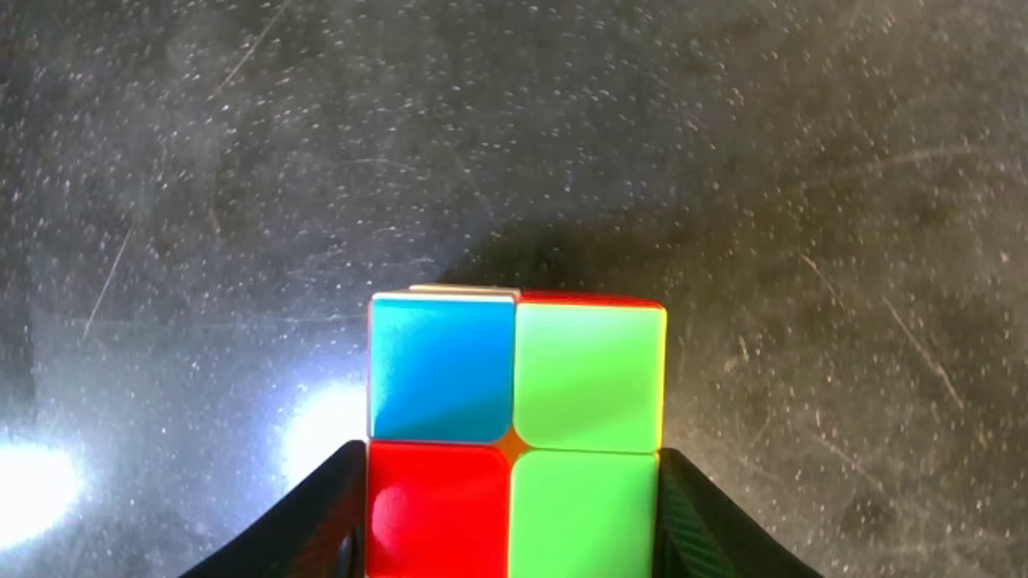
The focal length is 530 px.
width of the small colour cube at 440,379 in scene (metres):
0.023
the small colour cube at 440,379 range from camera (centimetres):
8.5
